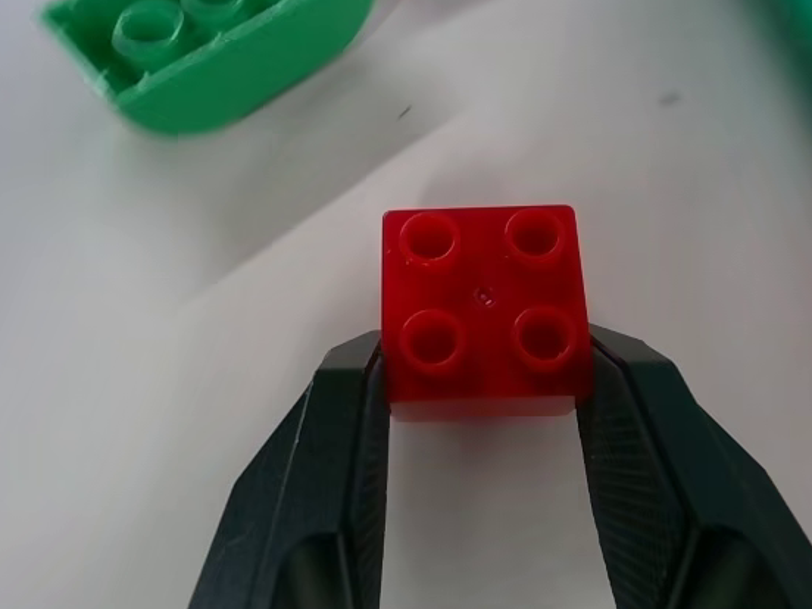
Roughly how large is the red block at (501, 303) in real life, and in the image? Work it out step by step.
True size ≈ 3.0 cm
Edge pixels: (383, 306), (585, 301)
Size in the image = √((585 - 383)² + (306 - 301)²) = 202 px
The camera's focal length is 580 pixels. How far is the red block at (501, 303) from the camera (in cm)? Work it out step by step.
Depth = focal length · true size / size in the image = 580 · 3.0 / 202 = 8.6 cm
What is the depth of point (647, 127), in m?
0.14
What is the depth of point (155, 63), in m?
0.11
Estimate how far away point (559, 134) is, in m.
0.14
